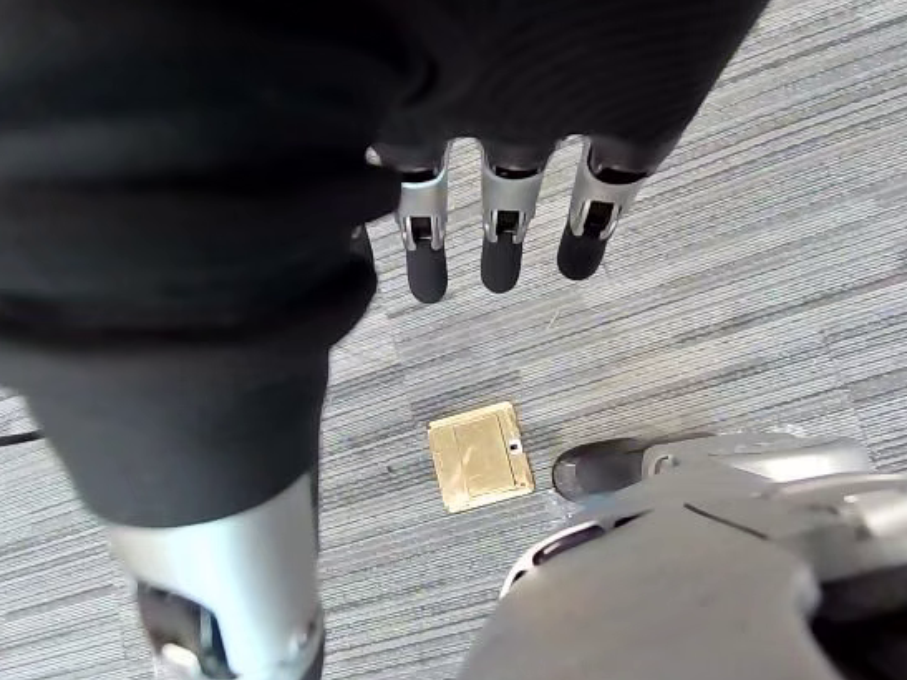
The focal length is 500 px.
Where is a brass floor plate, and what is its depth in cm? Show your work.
Pixel: (475, 446)
Edge pixels: (467, 413), (491, 501)
Apparent size = √((491 − 467)² + (501 − 413)²) = 91 px
Real size ≈ 10.9 cm
Depth = focal length × real size / apparent size = 500 × 10.9 / 91 = 59.9 cm
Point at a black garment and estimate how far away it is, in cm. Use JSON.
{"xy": [184, 83], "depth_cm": 3.6}
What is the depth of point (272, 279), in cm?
5.2
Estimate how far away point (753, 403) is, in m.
0.554
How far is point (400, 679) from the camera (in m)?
0.610
